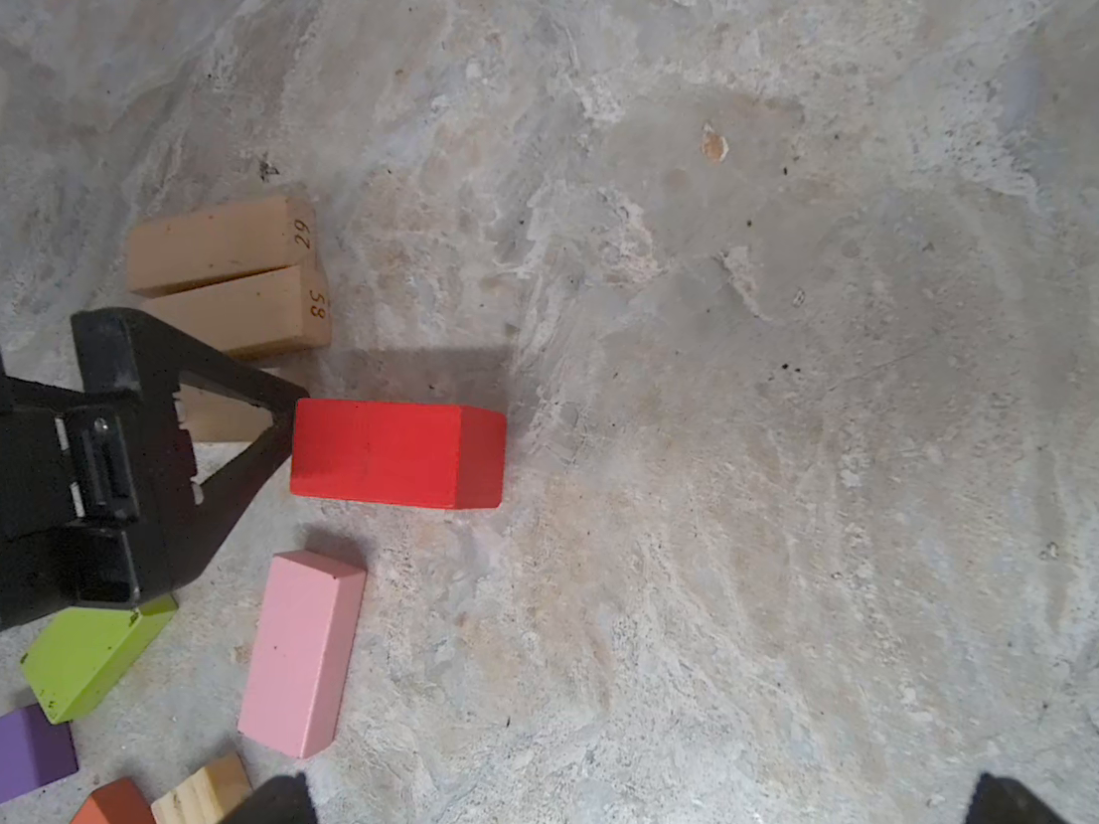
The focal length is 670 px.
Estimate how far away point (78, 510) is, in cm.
17.3
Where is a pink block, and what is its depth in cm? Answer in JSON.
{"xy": [315, 589], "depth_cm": 22.9}
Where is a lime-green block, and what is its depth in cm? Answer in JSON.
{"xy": [89, 643], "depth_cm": 25.5}
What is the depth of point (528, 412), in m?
0.226
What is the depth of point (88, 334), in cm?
17.4
